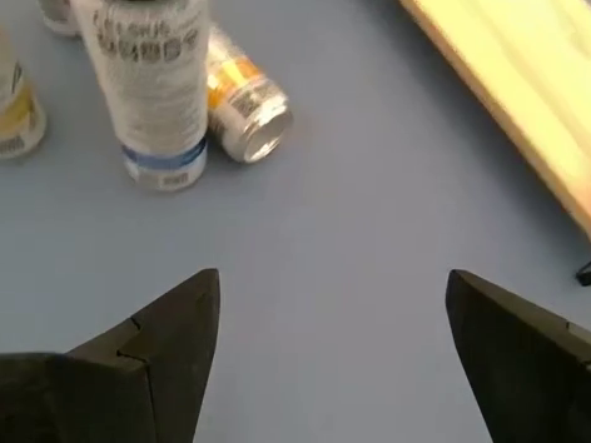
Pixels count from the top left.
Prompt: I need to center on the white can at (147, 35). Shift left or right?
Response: Hmm, left.

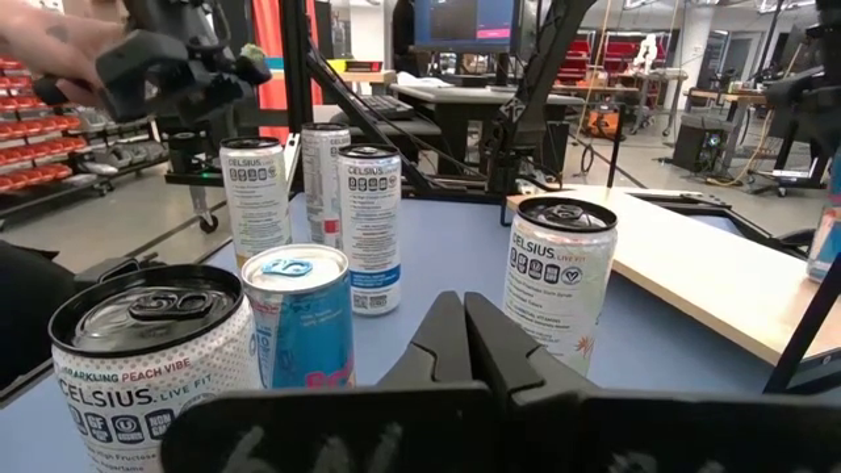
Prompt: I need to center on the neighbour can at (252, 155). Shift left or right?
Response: Hmm, left.

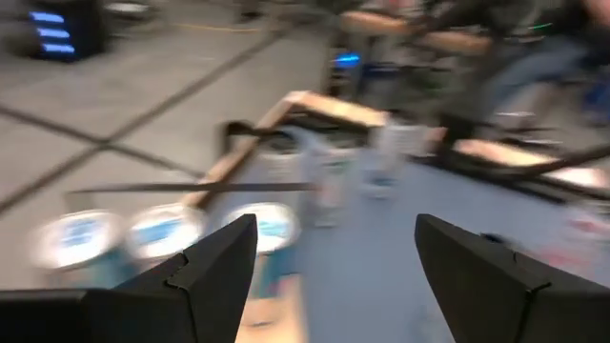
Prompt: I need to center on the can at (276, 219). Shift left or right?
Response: Hmm, left.

